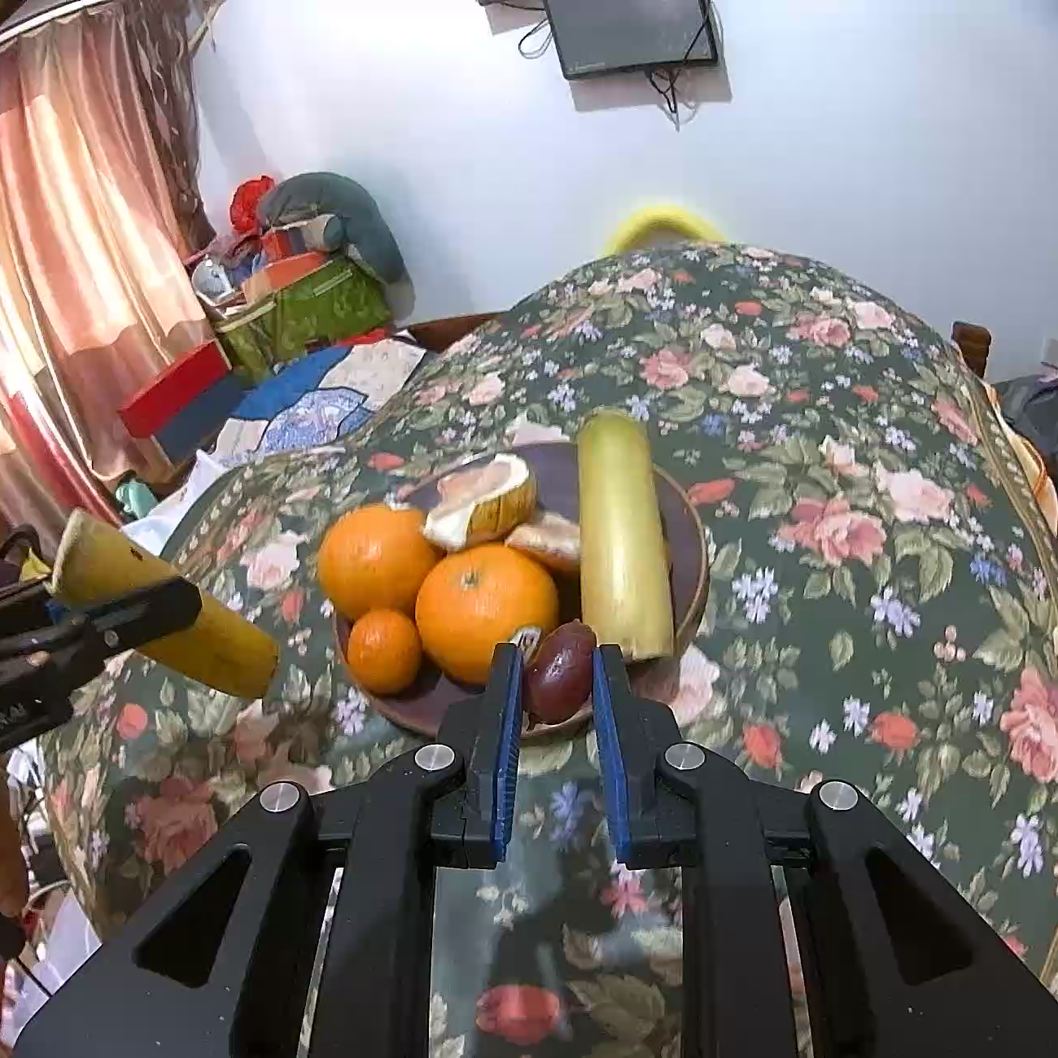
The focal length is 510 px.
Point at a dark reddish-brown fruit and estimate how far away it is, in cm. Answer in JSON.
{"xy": [558, 681], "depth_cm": 11.4}
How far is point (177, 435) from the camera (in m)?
0.875
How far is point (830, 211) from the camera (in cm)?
94.5
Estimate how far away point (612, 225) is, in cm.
121.6
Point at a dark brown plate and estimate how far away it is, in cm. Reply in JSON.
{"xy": [418, 710], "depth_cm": 20.3}
